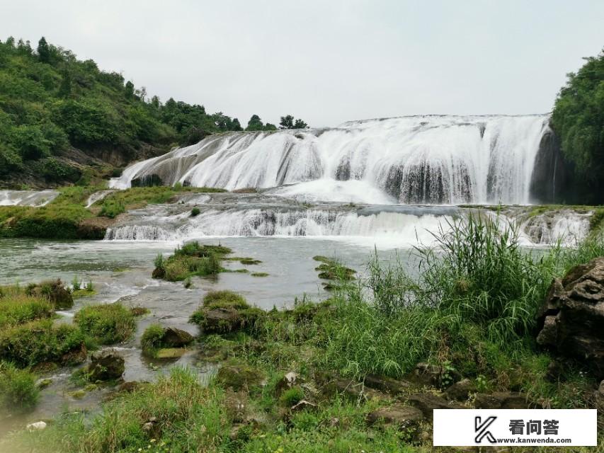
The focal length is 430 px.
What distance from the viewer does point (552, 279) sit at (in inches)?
194

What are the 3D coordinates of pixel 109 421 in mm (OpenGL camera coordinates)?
(-1687, -1708, -3736)

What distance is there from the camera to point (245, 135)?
142 ft

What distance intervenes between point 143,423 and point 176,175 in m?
38.0

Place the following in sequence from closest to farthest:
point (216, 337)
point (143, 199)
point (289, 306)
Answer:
point (216, 337) < point (289, 306) < point (143, 199)

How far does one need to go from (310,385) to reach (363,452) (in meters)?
1.44

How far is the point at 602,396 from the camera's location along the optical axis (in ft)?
11.7

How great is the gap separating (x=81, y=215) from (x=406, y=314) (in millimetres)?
19472

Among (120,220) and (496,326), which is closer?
(496,326)

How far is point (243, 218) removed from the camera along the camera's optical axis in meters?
21.0

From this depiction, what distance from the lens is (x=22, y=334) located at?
5.70 meters

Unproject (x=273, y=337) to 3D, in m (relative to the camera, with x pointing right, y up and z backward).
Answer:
(-0.43, -1.67, -6.45)

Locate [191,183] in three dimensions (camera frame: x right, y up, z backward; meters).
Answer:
(-9.63, 3.73, -37.19)

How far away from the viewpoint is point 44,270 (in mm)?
12227

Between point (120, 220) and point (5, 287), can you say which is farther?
point (120, 220)

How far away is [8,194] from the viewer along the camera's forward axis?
31.4m

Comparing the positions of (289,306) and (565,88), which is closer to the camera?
(289,306)

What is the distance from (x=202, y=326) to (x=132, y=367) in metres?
1.57

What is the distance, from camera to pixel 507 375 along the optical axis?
436 centimetres

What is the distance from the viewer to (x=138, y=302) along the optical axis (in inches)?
339

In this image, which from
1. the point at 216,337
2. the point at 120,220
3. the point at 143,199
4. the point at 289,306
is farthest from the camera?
the point at 143,199

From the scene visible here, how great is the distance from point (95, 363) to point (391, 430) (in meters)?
3.65

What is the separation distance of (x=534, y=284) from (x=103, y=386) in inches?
206
